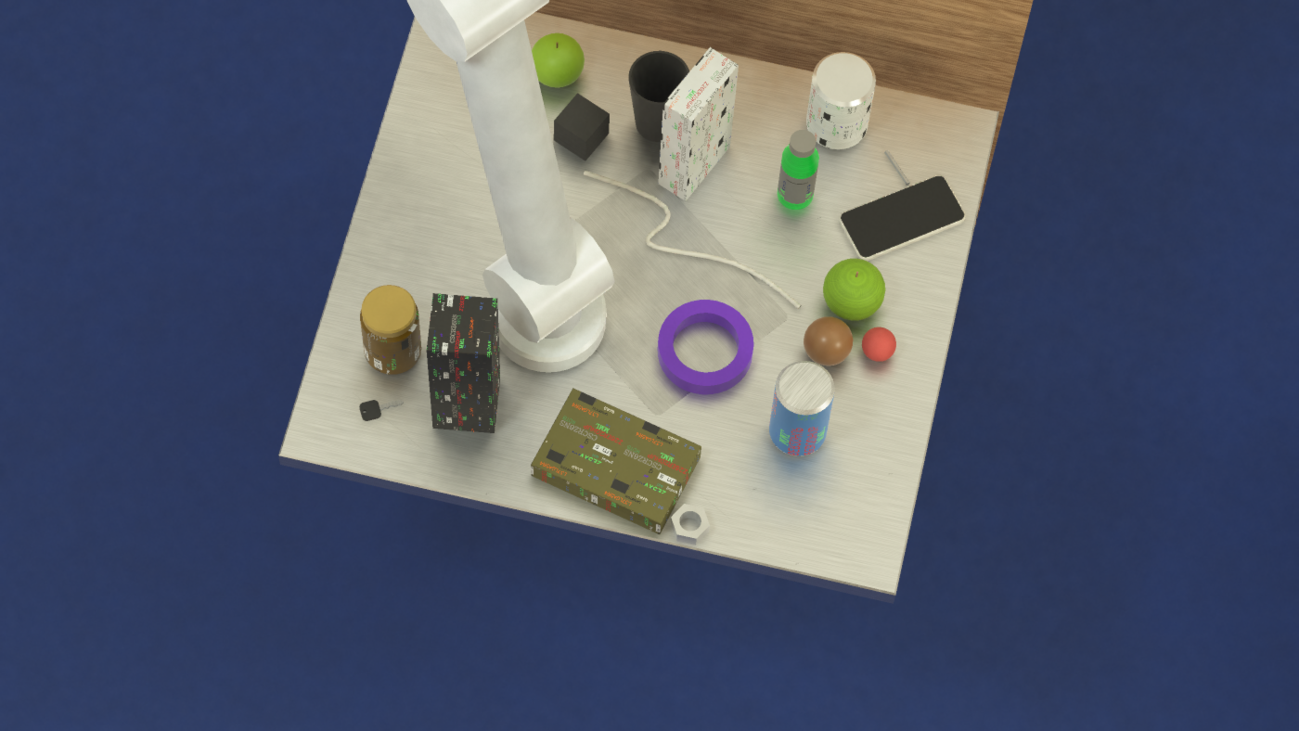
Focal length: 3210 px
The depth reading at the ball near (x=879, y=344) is 12.0 ft.
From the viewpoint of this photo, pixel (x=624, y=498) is 11.8 ft away.
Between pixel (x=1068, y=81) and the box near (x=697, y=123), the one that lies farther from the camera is pixel (x=1068, y=81).
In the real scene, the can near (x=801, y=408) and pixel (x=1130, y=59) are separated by 4.5 ft, point to point.
